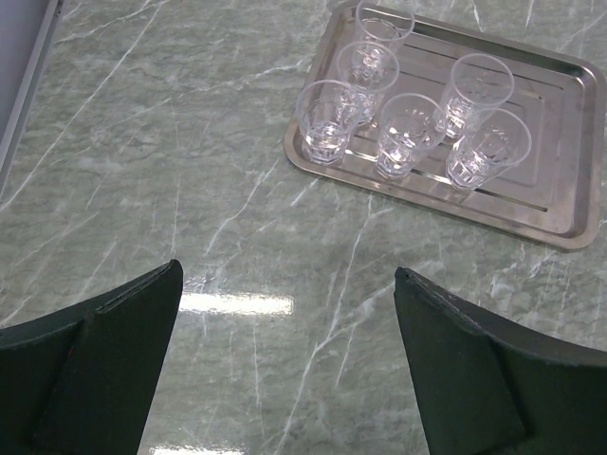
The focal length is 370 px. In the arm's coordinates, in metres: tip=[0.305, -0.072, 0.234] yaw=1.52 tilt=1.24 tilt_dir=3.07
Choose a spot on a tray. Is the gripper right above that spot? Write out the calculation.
Tray: pixel (560, 204)
Where the gripper would land: (284, 329)
Error right in the picture ≈ 0.299 m
Error up in the picture ≈ 0.137 m
Picture right, in the arm's axes = (cos(yaw), sin(yaw)) = (cos(1.52), sin(1.52)) = (0.051, 0.999)
Picture up, in the arm's axes = (-sin(yaw), cos(yaw)) = (-0.999, 0.051)
Move = error right × picture right + error up × picture up = 0.299 × (0.051, 0.999) + 0.137 × (-0.999, 0.051) = (-0.122, 0.306) m
New position = tip + move = (0.305, -0.072) + (-0.122, 0.306) = (0.183, 0.234) m
Distance to move = √((-0.122)² + 0.306²) = 0.329 m
Lined up (within 0.02 m)? 0.329 ≥ 0.02, so no
